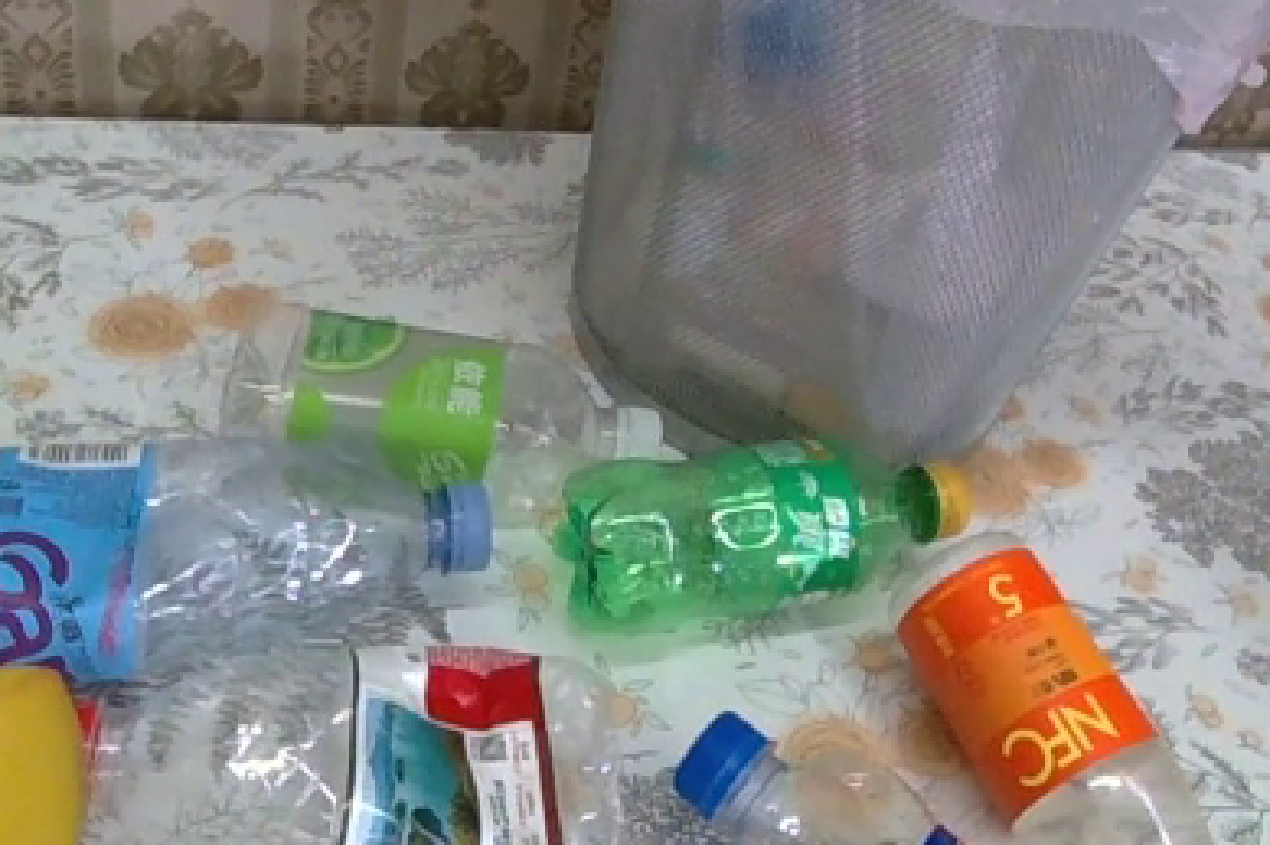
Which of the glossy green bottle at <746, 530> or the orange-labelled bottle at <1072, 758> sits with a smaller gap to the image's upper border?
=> The glossy green bottle.
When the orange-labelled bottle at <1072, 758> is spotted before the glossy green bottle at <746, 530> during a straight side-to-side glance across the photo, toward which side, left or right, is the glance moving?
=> Left.
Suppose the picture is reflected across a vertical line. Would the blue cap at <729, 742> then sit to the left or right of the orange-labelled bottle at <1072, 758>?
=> Right.
